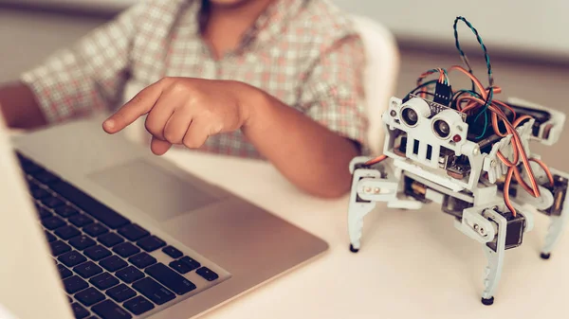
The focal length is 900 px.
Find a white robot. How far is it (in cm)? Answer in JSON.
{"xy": [462, 176], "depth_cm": 56.3}
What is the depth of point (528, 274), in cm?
63.2
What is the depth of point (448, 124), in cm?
54.6
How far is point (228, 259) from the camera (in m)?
0.627
